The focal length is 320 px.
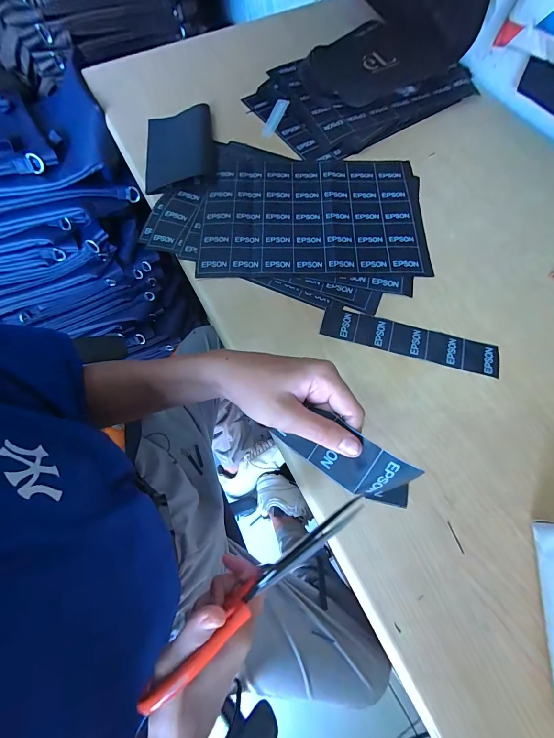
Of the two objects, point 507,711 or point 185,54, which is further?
point 185,54

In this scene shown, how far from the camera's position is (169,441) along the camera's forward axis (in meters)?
0.554

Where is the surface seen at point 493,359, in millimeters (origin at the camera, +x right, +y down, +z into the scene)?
(239, -11, 349)

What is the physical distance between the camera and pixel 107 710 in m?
0.216

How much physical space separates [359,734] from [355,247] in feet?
3.717

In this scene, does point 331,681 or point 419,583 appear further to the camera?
point 331,681

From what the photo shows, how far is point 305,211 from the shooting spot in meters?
0.433

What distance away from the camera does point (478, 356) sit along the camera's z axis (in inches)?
13.81

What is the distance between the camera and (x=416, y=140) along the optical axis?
481 mm

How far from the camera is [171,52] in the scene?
595 millimetres

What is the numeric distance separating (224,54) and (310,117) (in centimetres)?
28.1

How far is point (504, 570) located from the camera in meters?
0.273

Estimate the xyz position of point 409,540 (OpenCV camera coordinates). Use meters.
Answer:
(0.119, 0.154, 0.284)

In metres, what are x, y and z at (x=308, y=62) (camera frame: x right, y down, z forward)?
(0.051, -0.497, 0.512)

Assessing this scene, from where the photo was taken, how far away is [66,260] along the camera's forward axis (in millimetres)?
607

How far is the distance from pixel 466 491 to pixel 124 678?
31.6 cm

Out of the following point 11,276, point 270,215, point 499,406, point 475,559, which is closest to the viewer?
point 475,559

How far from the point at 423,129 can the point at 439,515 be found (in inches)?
21.76

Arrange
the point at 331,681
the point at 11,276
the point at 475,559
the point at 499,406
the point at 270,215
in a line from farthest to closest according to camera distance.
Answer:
the point at 11,276 > the point at 331,681 > the point at 270,215 > the point at 499,406 > the point at 475,559

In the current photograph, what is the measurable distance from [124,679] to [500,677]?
0.288 m

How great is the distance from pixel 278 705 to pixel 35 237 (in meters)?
1.222

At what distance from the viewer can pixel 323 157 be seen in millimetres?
470

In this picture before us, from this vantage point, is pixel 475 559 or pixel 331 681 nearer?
pixel 475 559
